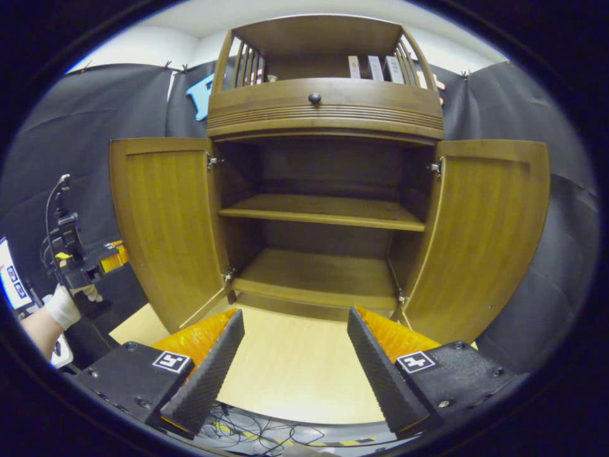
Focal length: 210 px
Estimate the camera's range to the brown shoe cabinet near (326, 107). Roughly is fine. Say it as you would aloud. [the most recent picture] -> Thirty-six centimetres
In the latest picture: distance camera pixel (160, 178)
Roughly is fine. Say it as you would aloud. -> Thirty-one centimetres
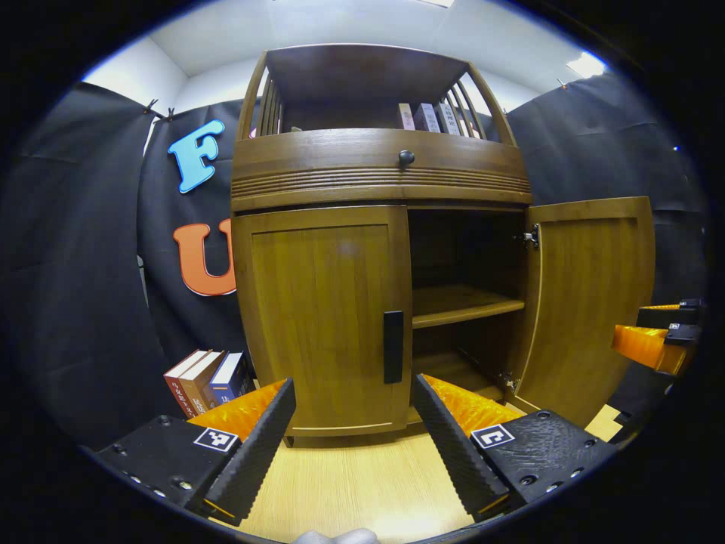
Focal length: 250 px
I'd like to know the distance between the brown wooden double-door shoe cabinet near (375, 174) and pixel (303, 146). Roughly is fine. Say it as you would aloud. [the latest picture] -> Thirteen centimetres
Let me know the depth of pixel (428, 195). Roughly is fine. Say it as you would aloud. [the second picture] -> Thirty-seven centimetres
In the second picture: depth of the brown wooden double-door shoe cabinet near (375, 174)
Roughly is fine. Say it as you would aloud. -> Thirty-six centimetres
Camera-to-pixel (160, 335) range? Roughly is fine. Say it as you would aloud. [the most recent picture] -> Seventy-one centimetres
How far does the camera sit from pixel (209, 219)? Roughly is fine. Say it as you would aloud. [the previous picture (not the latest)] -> Forty-nine centimetres
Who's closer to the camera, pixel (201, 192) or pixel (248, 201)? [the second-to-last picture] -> Pixel (201, 192)
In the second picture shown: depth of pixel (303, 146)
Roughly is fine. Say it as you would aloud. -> Thirty-four centimetres
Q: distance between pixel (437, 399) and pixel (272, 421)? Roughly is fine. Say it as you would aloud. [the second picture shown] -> Nine centimetres
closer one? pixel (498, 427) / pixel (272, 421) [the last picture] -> Pixel (498, 427)
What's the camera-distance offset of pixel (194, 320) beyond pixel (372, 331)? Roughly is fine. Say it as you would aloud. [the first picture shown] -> Thirty-four centimetres
